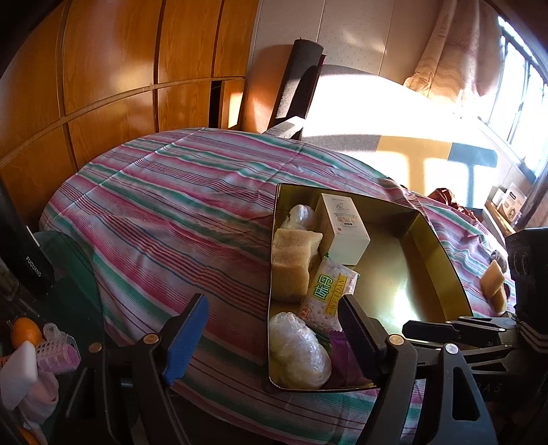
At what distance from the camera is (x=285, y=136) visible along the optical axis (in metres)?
0.724

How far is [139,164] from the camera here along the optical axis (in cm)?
40.9

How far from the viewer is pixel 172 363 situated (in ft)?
0.208

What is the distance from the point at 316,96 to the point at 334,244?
95.0 cm

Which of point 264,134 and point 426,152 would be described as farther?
point 426,152

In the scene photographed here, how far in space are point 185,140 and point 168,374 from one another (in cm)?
61.9

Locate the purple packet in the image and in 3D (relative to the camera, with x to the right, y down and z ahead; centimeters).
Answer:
(339, 349), at (5.9, 9.6, 15.9)

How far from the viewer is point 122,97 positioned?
443 mm

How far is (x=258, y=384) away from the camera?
16.1cm

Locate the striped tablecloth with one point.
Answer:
[164,219]

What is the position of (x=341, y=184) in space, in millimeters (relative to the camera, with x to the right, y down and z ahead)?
(155, -124, 443)

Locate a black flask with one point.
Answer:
(31, 264)

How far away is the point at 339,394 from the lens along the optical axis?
15.7cm

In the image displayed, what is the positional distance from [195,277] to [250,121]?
4.417ft

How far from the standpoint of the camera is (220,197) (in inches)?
13.87

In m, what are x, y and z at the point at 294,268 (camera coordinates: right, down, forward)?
(0.020, 0.027, 0.195)

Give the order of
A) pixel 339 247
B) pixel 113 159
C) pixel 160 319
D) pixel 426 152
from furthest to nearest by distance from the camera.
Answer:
pixel 426 152 > pixel 113 159 > pixel 339 247 > pixel 160 319

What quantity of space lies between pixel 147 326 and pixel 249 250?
0.160 metres

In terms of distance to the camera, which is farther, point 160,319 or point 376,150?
point 376,150

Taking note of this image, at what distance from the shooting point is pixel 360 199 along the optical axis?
327 mm

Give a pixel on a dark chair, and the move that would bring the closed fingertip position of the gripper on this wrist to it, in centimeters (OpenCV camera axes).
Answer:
[298, 85], offset (13.8, -84.9, 76.1)

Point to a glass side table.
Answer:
(69, 301)
